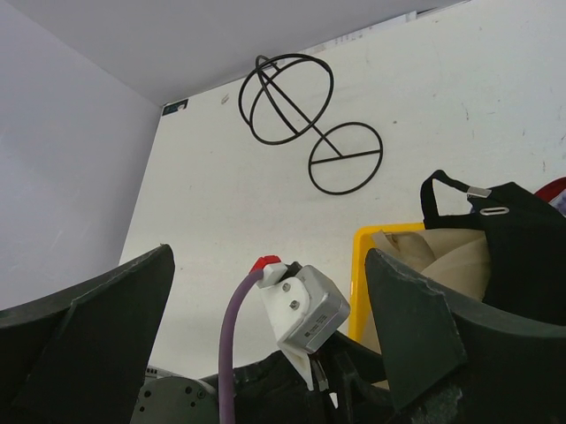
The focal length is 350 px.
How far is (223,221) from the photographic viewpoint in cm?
74.6

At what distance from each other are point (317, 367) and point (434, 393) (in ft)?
0.54

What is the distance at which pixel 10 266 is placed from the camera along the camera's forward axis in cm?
75.2

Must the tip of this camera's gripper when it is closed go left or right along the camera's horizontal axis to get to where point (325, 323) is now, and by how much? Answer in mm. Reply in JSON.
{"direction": "right", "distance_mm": 32}

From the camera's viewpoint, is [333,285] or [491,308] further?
[333,285]

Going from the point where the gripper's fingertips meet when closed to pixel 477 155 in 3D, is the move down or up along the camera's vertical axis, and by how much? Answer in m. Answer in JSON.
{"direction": "up", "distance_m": 0.107}

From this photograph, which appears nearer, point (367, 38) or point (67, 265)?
point (367, 38)

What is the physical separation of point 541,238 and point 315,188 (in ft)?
1.26

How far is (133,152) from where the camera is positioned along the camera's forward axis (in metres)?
1.01

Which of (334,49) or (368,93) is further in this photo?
(334,49)

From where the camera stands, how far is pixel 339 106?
0.67m

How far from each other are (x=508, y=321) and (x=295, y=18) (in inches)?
31.07

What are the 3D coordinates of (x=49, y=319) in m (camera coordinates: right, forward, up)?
(-0.050, 0.073, -0.022)

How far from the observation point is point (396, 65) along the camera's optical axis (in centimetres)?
63.2

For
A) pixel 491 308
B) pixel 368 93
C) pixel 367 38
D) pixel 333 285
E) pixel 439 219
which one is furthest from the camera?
pixel 367 38

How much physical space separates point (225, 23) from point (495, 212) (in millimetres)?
690

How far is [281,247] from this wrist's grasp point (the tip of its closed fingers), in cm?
49.2

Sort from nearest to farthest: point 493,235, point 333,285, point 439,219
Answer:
point 333,285, point 493,235, point 439,219

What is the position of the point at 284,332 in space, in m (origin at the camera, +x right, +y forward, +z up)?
(0.001, 0.207, -0.069)

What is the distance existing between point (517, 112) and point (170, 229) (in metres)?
0.72

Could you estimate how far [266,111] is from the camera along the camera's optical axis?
78.5cm

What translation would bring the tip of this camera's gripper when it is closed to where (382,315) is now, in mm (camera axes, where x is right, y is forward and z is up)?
(43, -23, -19)

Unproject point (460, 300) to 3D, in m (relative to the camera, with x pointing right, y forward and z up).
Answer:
(0.046, 0.089, -0.022)

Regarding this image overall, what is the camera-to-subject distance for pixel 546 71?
0.49m

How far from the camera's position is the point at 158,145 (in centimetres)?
99.2

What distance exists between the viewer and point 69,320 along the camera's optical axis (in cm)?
7.7

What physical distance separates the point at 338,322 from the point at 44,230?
2.784ft
